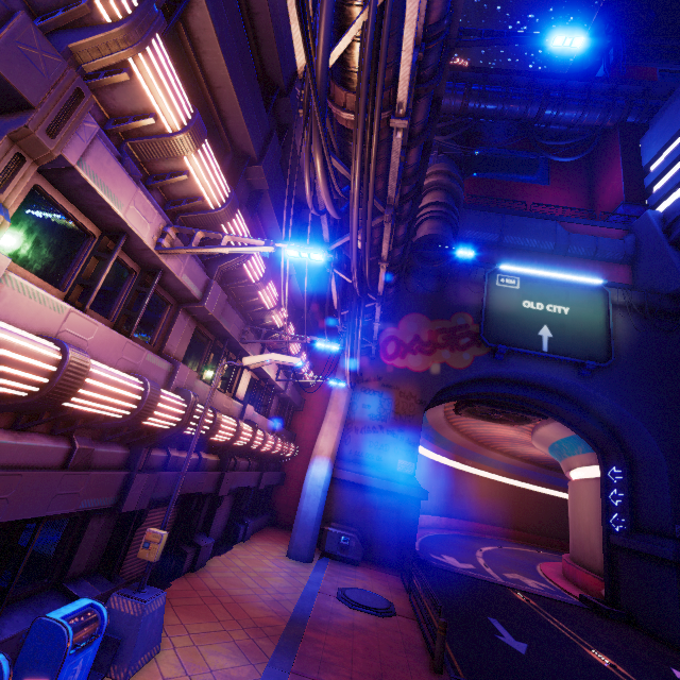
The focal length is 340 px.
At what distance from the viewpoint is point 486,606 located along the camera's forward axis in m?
15.3

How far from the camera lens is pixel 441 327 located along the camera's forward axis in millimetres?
22219

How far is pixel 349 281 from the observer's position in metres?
12.8

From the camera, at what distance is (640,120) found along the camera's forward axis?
34.9 m

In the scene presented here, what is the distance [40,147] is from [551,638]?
66.8ft

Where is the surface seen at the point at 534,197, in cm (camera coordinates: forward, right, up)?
(3856, 2211, 1621)

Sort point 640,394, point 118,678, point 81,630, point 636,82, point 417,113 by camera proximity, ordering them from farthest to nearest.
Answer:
point 636,82
point 640,394
point 417,113
point 118,678
point 81,630

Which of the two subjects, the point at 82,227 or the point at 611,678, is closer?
the point at 82,227

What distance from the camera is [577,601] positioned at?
20.0 metres

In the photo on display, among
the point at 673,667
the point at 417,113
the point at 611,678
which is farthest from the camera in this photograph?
the point at 673,667

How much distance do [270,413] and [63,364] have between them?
1353 cm

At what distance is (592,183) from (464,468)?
39.3 metres

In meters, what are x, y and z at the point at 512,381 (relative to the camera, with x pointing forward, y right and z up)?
(23.05, 11.70, -2.84)

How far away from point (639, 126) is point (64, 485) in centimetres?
5221

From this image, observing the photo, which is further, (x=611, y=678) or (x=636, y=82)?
(x=636, y=82)

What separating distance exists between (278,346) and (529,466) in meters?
52.5

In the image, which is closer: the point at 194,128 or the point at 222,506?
the point at 194,128

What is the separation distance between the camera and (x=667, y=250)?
72.7 ft

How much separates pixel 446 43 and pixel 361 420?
56.0 feet

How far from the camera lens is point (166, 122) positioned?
574 centimetres

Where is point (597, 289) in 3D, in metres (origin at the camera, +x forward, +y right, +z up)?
(21.89, 16.59, 3.25)

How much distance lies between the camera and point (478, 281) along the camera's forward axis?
23.2 meters

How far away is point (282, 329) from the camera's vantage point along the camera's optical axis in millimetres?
13828
